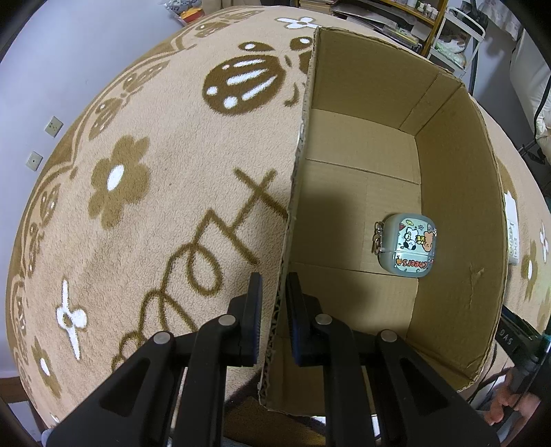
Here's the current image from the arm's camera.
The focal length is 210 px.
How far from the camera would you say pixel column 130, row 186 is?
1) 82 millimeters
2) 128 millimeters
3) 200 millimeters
3

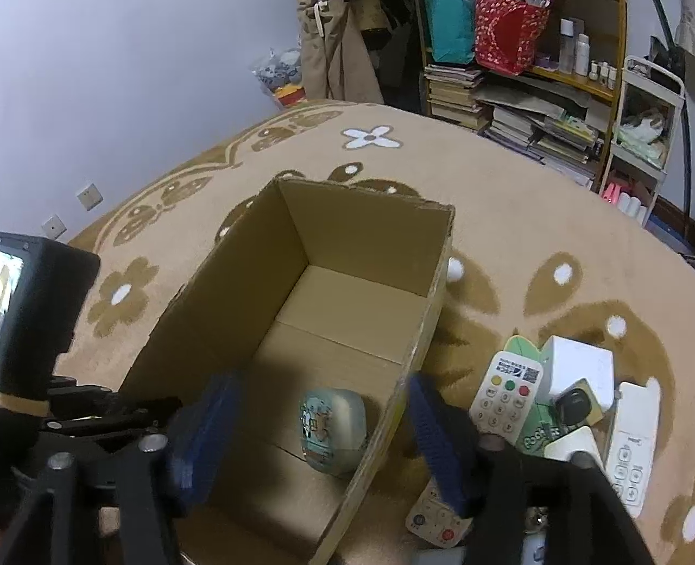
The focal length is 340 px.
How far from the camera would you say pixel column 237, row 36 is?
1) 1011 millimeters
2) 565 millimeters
1

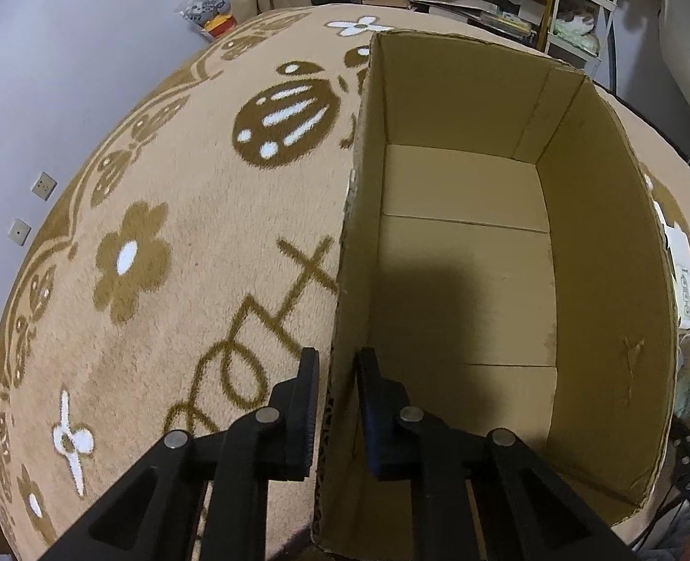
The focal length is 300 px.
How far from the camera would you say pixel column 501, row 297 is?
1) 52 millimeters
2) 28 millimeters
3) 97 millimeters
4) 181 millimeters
4

